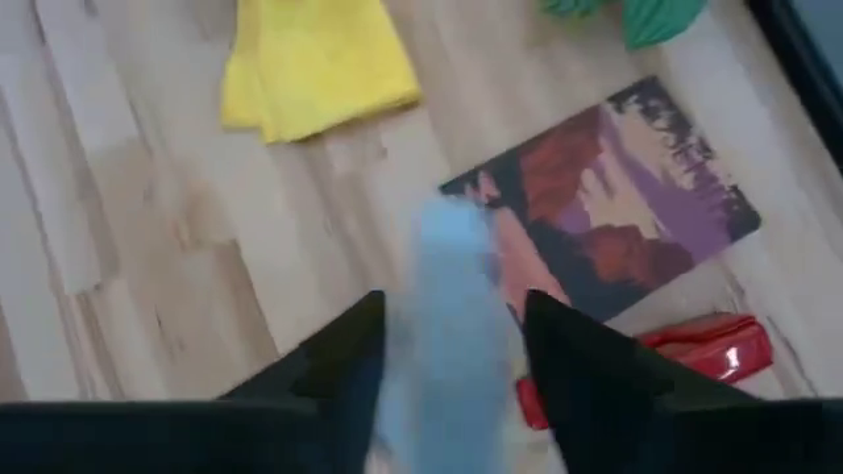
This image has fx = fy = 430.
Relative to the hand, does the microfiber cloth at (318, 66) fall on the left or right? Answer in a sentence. Compared with the jaws, the microfiber cloth at (318, 66) is off to the left.
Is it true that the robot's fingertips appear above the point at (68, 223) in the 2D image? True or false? False.
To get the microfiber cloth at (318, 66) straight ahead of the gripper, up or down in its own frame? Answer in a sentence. For pointing at the microfiber cloth at (318, 66), the required vertical shift in the gripper's own frame is up.
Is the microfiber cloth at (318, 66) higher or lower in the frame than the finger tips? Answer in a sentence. In the frame, the microfiber cloth at (318, 66) appears higher than the finger tips.
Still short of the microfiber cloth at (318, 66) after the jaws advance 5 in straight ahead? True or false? True
